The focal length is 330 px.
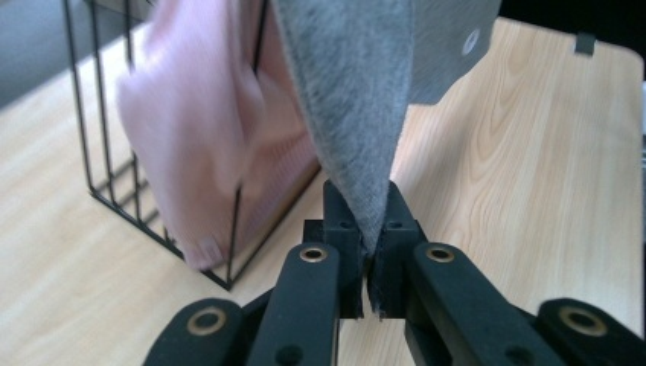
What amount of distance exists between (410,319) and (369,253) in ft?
0.058

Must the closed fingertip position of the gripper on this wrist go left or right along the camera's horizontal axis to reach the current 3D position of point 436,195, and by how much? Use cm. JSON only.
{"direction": "right", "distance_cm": 8.9}

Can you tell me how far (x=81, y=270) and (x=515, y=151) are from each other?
1.270 feet

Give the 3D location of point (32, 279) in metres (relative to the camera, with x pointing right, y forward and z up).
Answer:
(-0.217, 0.246, -0.073)

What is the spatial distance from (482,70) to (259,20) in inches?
12.98

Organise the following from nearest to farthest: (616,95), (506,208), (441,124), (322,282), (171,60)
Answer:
1. (322,282)
2. (171,60)
3. (506,208)
4. (441,124)
5. (616,95)

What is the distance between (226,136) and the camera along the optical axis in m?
0.151

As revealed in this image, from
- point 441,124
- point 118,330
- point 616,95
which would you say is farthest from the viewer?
point 616,95

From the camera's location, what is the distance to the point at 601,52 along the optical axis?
40.7cm

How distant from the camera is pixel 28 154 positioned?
0.316 metres

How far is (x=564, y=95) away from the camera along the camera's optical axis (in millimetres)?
361

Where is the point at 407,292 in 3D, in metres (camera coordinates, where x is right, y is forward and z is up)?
(0.020, 0.075, -0.025)

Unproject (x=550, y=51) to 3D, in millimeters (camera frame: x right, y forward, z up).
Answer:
(286, 408, 164)

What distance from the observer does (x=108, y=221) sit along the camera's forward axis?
0.273m

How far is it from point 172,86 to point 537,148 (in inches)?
12.75

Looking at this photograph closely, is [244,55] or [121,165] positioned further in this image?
[121,165]

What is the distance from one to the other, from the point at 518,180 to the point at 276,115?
235mm

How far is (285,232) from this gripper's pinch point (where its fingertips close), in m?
0.163

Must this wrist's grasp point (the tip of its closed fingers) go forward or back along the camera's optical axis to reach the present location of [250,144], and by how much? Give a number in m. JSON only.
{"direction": "forward", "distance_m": 0.057}

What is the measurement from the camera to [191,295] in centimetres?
23.9

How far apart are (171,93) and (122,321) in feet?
0.581

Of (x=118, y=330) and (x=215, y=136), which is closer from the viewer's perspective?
(x=215, y=136)

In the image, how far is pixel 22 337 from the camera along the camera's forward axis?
22.3 cm

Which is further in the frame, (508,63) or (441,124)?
(508,63)

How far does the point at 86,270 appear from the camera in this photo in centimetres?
25.0

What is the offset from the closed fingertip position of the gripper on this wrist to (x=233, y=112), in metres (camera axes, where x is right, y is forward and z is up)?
(-0.050, 0.035, 0.038)

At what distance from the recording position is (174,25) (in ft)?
0.465
